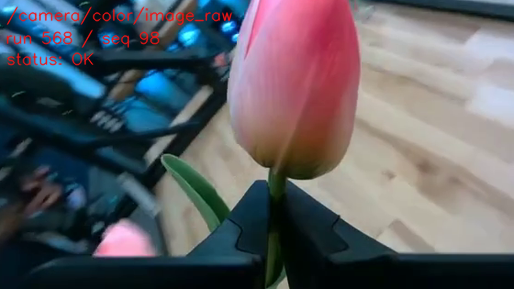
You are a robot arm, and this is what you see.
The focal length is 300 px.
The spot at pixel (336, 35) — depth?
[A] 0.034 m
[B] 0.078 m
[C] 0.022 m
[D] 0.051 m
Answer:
B
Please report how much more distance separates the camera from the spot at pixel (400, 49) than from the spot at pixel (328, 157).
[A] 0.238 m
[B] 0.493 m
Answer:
B
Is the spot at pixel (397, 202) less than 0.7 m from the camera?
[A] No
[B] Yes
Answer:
B
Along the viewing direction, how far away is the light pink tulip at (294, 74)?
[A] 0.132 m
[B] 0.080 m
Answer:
B
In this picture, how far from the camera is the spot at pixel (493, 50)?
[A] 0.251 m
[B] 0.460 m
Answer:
B
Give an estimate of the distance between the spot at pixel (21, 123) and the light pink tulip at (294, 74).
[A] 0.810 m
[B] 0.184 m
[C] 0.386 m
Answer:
A
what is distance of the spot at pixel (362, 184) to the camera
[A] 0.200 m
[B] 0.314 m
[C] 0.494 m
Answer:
C
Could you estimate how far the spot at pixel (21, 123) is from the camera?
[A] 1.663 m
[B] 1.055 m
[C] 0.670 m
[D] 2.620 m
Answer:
C
